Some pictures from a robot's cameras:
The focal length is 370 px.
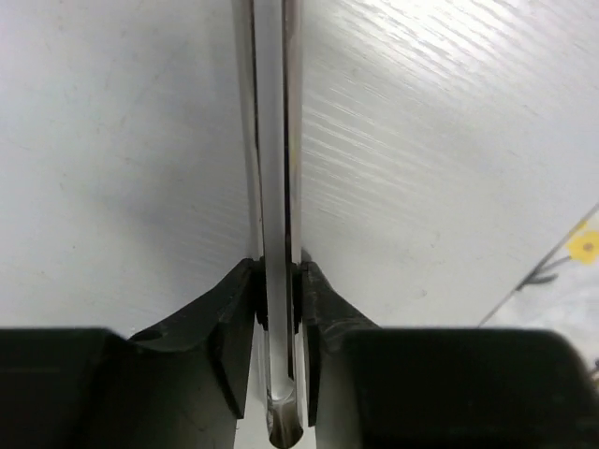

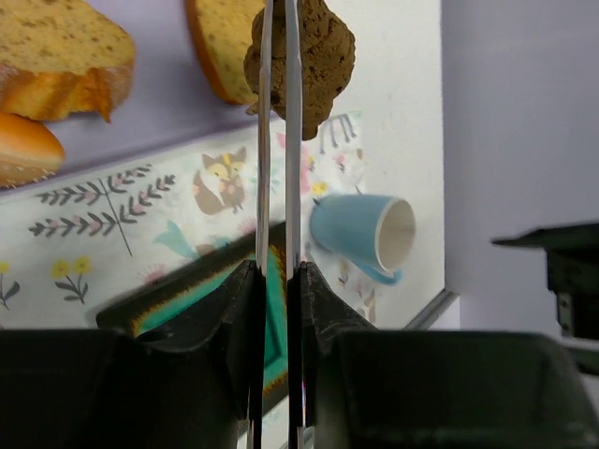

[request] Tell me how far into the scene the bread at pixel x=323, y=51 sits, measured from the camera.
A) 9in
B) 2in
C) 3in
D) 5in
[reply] A
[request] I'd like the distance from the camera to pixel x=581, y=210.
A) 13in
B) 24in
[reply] B
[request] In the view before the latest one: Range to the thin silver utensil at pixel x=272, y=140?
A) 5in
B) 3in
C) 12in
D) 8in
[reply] A
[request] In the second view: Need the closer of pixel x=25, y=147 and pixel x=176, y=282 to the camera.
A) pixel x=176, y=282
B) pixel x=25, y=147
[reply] B
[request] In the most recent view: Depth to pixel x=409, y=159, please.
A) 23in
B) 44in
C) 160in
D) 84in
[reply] A
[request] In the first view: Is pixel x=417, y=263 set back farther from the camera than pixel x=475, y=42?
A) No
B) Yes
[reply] B
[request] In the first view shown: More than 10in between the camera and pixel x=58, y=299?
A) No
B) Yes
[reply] A
